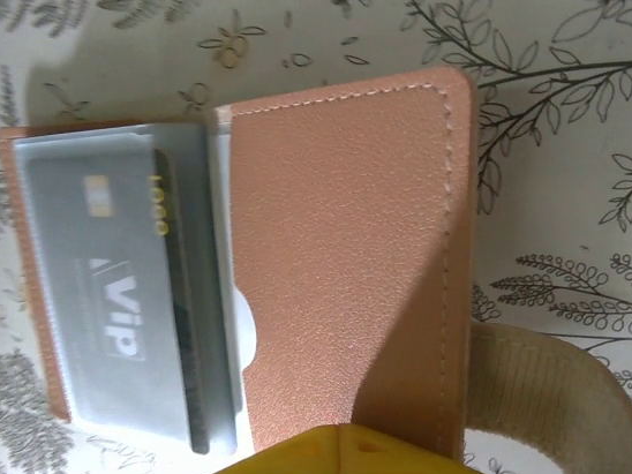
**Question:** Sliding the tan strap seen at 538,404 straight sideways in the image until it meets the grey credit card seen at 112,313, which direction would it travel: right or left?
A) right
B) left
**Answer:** B

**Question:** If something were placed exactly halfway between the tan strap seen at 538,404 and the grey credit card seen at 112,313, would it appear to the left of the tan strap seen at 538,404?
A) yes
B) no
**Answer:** A

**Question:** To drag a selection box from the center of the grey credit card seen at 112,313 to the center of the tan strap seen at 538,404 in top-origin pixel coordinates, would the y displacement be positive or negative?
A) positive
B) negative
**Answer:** A

